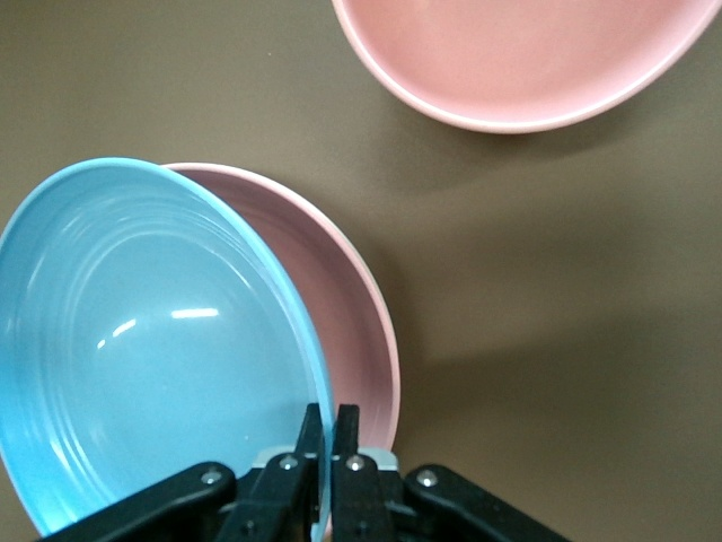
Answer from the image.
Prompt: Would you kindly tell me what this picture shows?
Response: A black gripper is positioned at the rim of a shiny blue bowl, with two pink bowl-like dishes also in view on a plain brownish surface.

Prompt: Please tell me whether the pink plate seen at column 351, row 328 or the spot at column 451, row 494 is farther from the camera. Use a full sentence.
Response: As for the pink plate seen at column 351, row 328 and the spot at column 451, row 494, the farther away is the pink plate seen at column 351, row 328.

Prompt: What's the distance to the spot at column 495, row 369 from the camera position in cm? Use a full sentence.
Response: The spot at column 495, row 369 has a depth from the camera of 22.1 centimetres.

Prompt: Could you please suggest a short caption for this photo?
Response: Robot gripper at a blue bowl's rim

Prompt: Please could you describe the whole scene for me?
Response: A glossy blue bowl on the left overlaps a pink dish behind it, and another pink dish is partly visible at the top right. The black fingers of a gripper reach in from the bottom, with the blue bowl's rim between them. The surface beneath is a plain brownish-grey with soft shadows.

